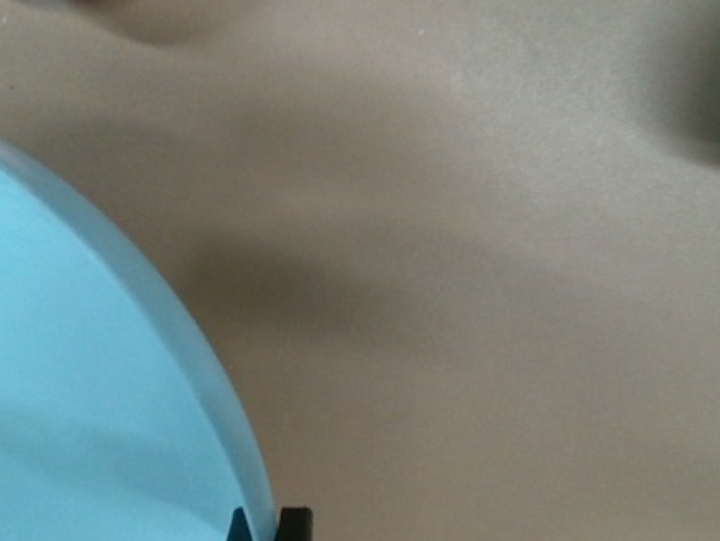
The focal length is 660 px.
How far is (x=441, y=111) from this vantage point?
0.297 metres

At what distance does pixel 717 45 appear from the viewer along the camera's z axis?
282 mm

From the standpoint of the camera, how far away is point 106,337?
16.2 centimetres

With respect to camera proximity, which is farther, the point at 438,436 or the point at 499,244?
the point at 438,436

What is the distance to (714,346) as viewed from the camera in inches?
12.24

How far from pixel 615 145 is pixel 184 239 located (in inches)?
7.93

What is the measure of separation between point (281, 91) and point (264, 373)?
0.138 meters

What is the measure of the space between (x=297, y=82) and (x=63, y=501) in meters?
0.198

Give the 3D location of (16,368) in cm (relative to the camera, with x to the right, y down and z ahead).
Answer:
(-9.9, 2.8, 18.2)

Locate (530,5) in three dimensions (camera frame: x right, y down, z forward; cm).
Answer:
(7.1, -11.0, 28.4)

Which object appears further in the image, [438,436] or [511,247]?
[438,436]

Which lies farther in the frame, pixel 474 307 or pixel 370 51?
pixel 474 307

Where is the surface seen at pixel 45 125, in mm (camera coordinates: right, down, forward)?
(-153, -71, 313)

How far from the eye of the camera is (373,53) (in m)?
0.294

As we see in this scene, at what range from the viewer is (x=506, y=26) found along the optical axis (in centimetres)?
28.7

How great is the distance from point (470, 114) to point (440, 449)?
0.164 meters

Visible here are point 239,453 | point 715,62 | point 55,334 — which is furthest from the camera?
point 715,62

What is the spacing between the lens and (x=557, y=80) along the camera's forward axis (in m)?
0.290

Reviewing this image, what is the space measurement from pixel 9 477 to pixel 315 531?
0.189 m

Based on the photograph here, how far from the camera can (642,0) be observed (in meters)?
0.280

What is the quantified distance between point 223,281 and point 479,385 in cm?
13.5

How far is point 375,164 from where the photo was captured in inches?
11.98

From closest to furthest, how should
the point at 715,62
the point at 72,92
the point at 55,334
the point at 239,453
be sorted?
the point at 239,453, the point at 55,334, the point at 715,62, the point at 72,92
